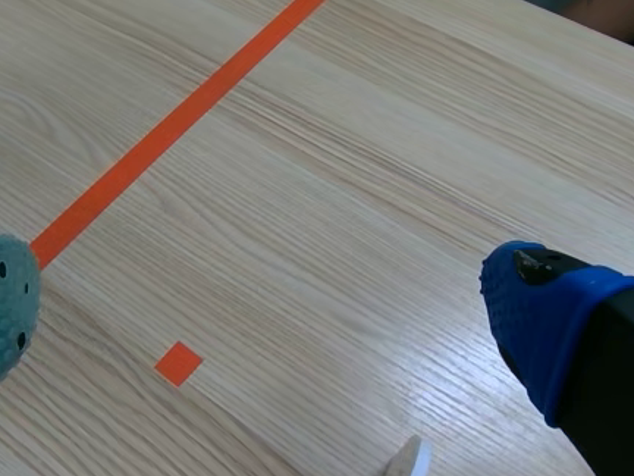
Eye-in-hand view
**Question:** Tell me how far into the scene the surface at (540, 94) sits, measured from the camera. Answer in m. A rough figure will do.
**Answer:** 0.42 m

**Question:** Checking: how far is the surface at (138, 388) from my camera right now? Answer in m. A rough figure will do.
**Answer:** 0.31 m

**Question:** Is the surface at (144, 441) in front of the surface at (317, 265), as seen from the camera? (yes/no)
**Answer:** Yes

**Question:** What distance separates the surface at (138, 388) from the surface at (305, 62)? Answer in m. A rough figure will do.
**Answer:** 0.26 m

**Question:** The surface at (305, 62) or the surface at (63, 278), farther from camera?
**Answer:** The surface at (305, 62)

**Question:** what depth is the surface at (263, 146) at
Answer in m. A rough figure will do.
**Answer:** 0.39 m

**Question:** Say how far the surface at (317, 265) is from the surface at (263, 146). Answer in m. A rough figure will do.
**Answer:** 0.10 m

